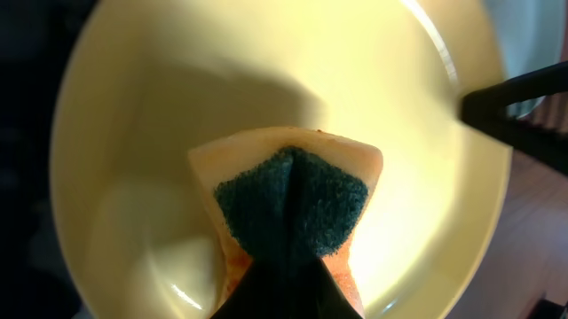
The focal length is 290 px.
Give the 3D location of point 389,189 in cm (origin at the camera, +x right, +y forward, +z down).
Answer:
(5.1, 14.2, 1.4)

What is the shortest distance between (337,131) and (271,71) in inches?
1.55

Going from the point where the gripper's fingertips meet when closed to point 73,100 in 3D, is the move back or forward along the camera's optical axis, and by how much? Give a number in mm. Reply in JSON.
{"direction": "back", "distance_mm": 21}

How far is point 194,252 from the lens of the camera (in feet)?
0.331

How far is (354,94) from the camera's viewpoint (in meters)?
0.127

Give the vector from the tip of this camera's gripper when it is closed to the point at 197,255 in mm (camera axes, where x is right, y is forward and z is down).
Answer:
(-30, 6, 0)

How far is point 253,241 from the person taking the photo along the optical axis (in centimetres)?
7.9

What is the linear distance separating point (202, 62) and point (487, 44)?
0.424 feet

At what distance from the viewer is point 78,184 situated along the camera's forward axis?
0.078 m

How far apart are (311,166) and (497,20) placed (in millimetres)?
230

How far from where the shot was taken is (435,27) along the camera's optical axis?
0.134m

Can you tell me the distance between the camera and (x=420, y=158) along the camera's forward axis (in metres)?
0.147

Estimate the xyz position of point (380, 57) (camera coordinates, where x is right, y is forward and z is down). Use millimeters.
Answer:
(42, 129, -46)

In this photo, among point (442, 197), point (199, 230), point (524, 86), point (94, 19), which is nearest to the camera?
point (94, 19)

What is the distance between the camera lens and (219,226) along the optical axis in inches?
3.36

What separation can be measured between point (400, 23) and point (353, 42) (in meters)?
0.027

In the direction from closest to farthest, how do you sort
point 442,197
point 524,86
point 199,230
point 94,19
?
point 94,19
point 199,230
point 524,86
point 442,197

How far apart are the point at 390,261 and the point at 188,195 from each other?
0.103 m

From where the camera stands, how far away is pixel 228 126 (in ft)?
0.335

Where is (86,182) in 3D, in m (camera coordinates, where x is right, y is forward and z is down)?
(-0.056, 0.080, 0.006)

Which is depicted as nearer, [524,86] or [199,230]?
[199,230]

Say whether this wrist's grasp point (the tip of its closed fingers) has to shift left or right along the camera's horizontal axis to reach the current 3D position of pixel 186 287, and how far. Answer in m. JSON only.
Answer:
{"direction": "left", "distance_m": 0.034}

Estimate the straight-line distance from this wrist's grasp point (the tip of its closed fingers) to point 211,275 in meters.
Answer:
0.029

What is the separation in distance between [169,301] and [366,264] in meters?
0.087

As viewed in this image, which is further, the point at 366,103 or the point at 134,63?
the point at 366,103

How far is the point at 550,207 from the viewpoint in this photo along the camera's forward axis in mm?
324

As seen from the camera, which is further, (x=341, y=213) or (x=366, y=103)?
(x=366, y=103)
